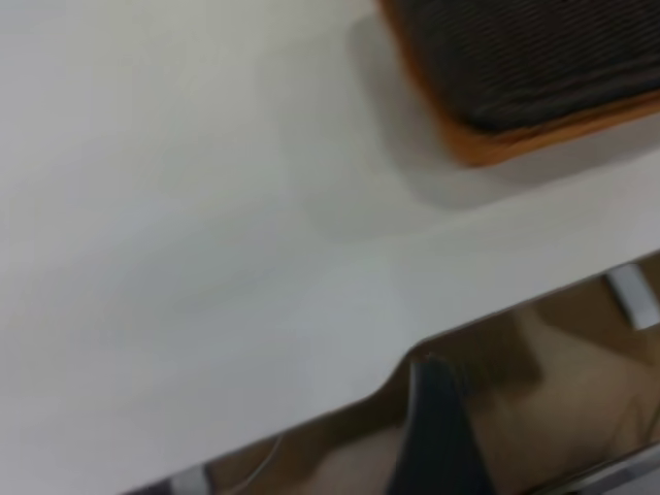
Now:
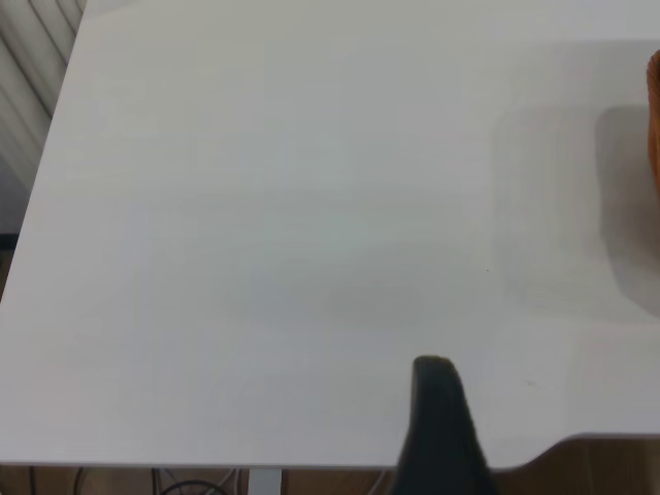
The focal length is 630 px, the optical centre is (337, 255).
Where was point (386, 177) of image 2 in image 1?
[162, 162]
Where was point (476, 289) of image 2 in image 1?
[288, 243]
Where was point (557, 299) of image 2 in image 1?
[363, 226]
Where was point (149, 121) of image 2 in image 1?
out of view
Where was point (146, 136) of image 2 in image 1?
out of view
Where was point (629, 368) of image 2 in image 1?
[442, 266]
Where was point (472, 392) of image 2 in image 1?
[316, 343]
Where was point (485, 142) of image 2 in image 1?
[248, 93]
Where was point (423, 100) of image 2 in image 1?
[171, 67]
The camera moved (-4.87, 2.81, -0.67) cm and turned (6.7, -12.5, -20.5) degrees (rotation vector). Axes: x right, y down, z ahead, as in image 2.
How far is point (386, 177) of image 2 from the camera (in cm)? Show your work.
Match in image 1: (162, 162)
Lens distortion: small
Without the rotation = (162, 162) rotated by (-6.7, 12.5, 20.5) degrees = (331, 208)
Shift in x = 331 - 386 = -55 px
Pixels from centre = 331 - 337 = -6 px
Depth = (focal length * move right - pixels from centre * move ahead) / shift = (630 * (-4.87) - (-6) * (-0.67)) / (-55) = (-3068.1 - 4.02) / (-55) = -3072.12 / (-55) = 55.9 cm
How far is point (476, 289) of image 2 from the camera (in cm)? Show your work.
Match in image 1: (288, 243)
Lens distortion: small
Without the rotation = (288, 243) rotated by (-6.7, 12.5, 20.5) degrees = (418, 324)
Shift in x = 418 - 476 = -58 px
Pixels from centre = 418 - 337 = 81 px
Depth = (focal length * move right - pixels from centre * move ahead) / shift = (630 * (-4.87) - 81 * (-0.67)) / (-58) = (-3068.1 - (-54.27)) / (-58) = -3013.83 / (-58) = 52.0 cm
